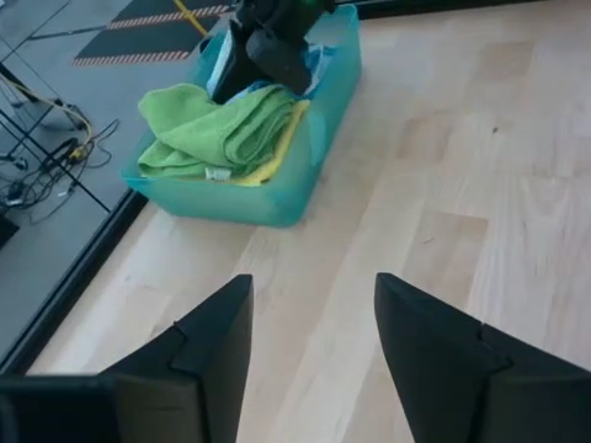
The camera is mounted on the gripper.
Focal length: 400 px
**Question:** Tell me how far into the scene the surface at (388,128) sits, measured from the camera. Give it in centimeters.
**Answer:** 38.9 centimeters.

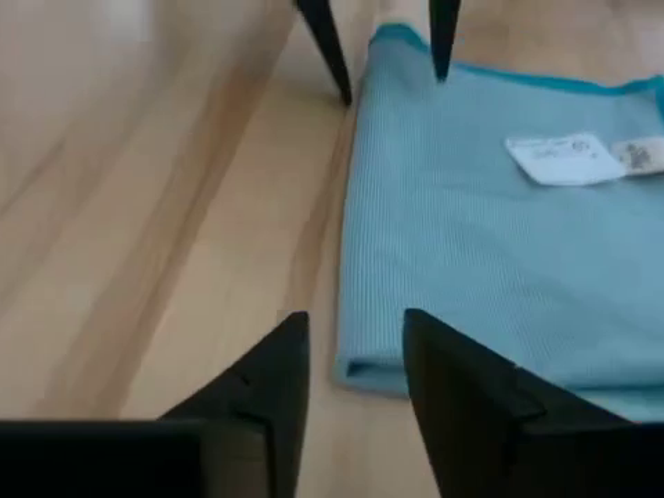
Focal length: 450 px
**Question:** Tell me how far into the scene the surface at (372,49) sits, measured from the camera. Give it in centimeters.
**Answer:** 26.7 centimeters.

